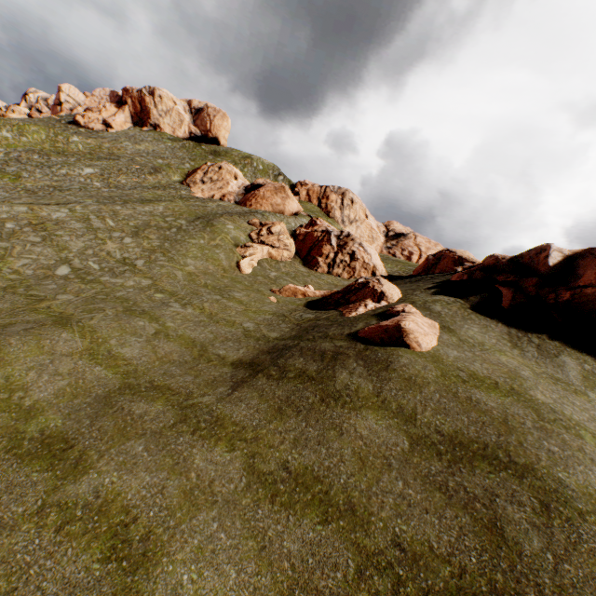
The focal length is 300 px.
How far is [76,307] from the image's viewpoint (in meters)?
15.7

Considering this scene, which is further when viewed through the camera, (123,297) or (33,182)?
(33,182)

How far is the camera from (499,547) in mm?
6387

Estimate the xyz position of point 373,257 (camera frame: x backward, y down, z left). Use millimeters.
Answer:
(-35000, -4758, -8914)

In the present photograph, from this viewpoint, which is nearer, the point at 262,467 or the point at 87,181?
the point at 262,467

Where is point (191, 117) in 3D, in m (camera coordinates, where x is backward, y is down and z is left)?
(-77.81, -47.05, 27.84)

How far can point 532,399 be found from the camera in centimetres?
1043

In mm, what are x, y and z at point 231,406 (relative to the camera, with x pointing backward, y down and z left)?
(-9805, 3570, 2191)

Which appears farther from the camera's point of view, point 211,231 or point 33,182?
point 33,182

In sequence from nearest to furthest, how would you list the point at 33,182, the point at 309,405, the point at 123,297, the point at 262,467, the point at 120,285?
the point at 262,467 < the point at 309,405 < the point at 123,297 < the point at 120,285 < the point at 33,182

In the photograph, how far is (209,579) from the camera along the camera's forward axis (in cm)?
576

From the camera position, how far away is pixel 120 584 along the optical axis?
17.9 feet

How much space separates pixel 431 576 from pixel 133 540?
6.09 metres

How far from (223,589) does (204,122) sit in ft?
298

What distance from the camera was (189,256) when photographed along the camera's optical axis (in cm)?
2595

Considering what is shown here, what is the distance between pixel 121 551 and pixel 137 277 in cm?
1799

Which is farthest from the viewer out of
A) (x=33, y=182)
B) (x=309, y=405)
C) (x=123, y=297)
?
(x=33, y=182)

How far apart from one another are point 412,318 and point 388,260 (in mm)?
38940

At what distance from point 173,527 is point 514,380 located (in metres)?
12.1

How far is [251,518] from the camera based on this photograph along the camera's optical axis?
686cm

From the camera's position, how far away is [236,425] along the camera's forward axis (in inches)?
359

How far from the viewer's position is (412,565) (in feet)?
20.2

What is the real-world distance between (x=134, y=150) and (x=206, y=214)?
128 ft
